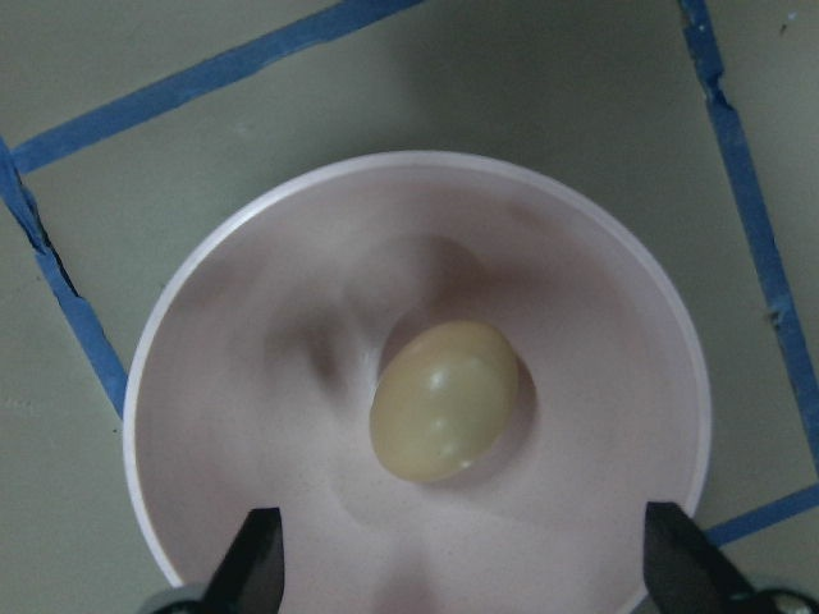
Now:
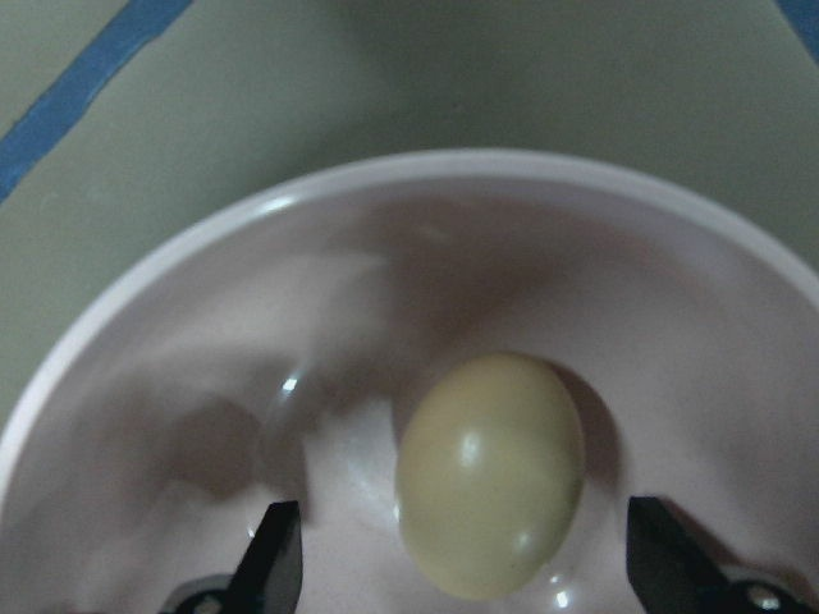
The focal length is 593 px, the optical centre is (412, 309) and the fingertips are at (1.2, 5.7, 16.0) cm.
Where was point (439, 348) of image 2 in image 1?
[442, 311]
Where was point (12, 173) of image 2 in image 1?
[188, 92]
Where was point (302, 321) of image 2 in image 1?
[364, 252]
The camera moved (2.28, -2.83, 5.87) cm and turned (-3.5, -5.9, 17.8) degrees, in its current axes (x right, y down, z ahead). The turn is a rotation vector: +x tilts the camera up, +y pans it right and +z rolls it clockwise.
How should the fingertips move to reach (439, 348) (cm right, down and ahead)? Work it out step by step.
Match in image 1: (442, 311)
Lens distortion: small
With the camera's turn undone = (442, 311) rotated by (3.5, 5.9, -17.8) degrees = (496, 256)
Parallax in y = 256 − 348 = -92 px
Pixels from centre = 256 − 309 = -53 px
Depth = (focal length × move down − pixels from centre × move ahead) ÷ parallax = (593 × (-2.83) − (-53) × 5.87) ÷ (-92) = (-1678.19 − (-311.11)) ÷ (-92) = -1367.08 ÷ (-92) = 14.9 cm
Right of the camera = (x − centre x) × depth ÷ focal length = (439 − 412) × 14.9 ÷ 593 = 0.7 cm
Down from the camera = (y − centre y) × depth ÷ focal length = (348 − 309) × 14.9 ÷ 593 = 1.0 cm
Offset = (right, down, depth) − fingertips = (0.7, 1.0, 14.9) − (1.2, 5.7, 16.0) = (-0.5, -4.7, -1.1) cm
Between the fingers? no
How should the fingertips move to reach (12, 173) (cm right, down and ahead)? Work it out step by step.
Match in image 1: (188, 92)
Lens distortion: small
With the camera's turn undone = (188, 92) rotated by (3.5, 5.9, -17.8) degrees = (191, 129)
Parallax in x = 191 − 12 = 179 px
Pixels from centre = 191 − 412 = -221 px
Depth = (focal length × move right − pixels from centre × move ahead) ÷ parallax = (593 × 2.28 − (-221) × 5.87) ÷ 179 = (1352.04 − (-1297.27)) ÷ 179 = 2649.31 ÷ 179 = 14.8 cm
Right of the camera = (x − centre x) × depth ÷ focal length = (12 − 412) × 14.8 ÷ 593 = -10.0 cm
Down from the camera = (y − centre y) × depth ÷ focal length = (173 − 309) × 14.8 ÷ 593 = -3.4 cm
Offset = (right, down, depth) − fingertips = (-10.0, -3.4, 14.8) − (1.2, 5.7, 16.0) = (-11.2, -9.1, -1.2) cm
Between the fingers? no
